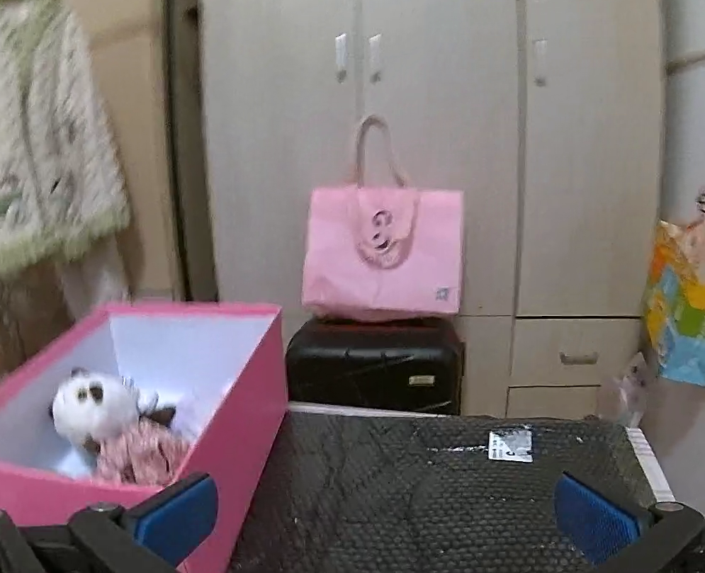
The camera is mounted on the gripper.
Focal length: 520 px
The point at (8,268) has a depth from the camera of 95 centimeters.
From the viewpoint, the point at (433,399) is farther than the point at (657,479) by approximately 62 centimeters.
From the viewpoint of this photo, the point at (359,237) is 108 centimeters away.
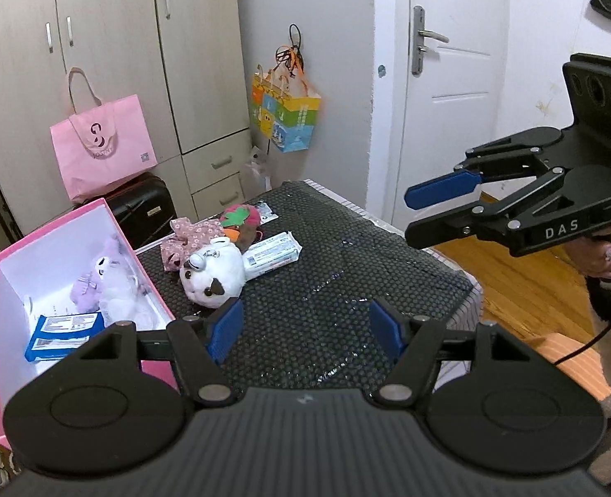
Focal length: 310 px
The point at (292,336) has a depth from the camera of 33 centimeters.
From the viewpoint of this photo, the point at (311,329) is 34 centimeters away.
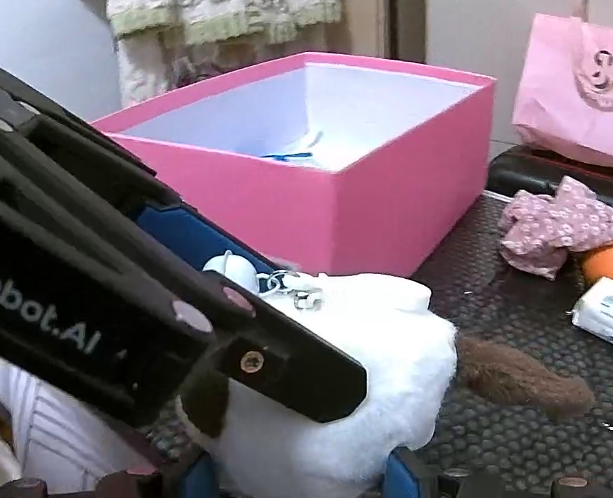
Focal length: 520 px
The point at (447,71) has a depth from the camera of 46 centimeters.
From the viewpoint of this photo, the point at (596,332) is 29 centimeters away.
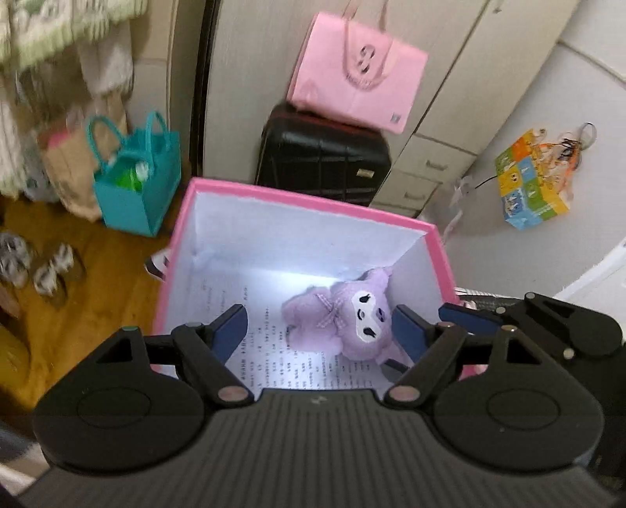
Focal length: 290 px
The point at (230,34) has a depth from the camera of 62 centimeters.
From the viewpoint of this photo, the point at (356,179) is 80 centimeters away.
